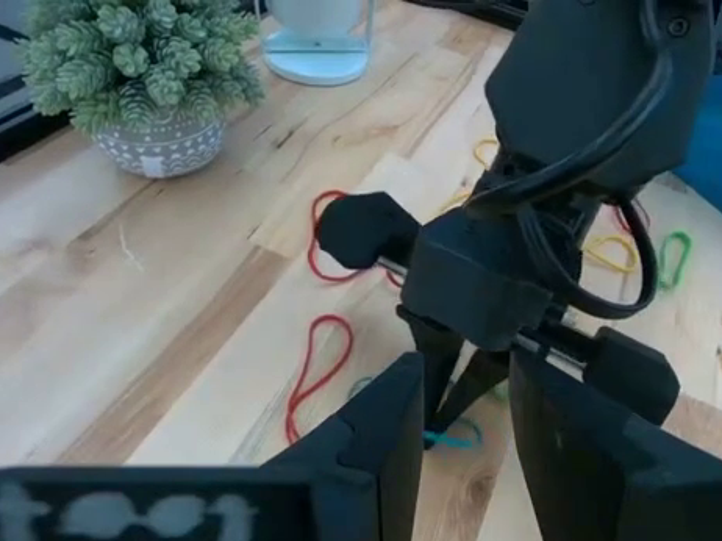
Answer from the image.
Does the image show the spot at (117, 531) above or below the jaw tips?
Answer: below
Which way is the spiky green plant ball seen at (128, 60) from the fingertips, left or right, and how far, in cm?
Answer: left by 18.0
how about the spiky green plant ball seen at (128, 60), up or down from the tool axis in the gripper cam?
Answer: up
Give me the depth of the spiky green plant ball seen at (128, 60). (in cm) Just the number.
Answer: 28.6
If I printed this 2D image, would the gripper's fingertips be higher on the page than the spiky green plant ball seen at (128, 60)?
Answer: no
